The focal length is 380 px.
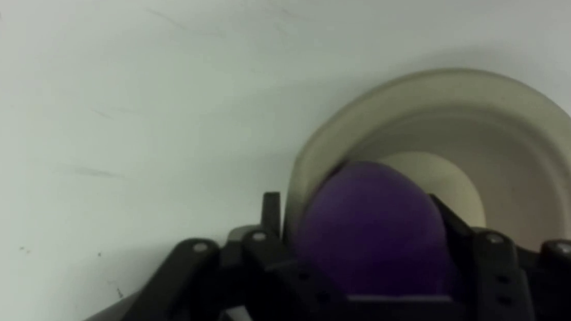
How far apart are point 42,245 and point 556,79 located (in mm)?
315

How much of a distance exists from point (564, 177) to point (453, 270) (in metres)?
0.069

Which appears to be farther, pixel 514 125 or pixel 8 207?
pixel 8 207

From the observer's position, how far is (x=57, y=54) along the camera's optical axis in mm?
239

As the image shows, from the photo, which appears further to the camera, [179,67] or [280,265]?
[179,67]

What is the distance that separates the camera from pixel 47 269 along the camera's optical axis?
246 mm

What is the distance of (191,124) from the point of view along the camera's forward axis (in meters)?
0.224

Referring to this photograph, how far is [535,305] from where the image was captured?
117 millimetres

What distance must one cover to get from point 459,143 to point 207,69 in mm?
141

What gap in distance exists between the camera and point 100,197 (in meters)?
0.237

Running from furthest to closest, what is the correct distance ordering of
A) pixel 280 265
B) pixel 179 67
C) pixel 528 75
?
pixel 179 67
pixel 528 75
pixel 280 265

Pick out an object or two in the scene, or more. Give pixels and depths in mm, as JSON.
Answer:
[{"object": "roundish purple plushie", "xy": [373, 227], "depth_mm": 128}]

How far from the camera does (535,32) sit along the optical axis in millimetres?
191

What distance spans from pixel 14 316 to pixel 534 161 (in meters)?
0.321

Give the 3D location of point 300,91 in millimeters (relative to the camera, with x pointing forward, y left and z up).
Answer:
(212, -8, 39)

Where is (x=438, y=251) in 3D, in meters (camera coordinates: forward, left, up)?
(0.125, -0.050, -0.030)

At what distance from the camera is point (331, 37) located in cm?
20.8

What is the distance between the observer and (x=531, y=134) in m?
0.151
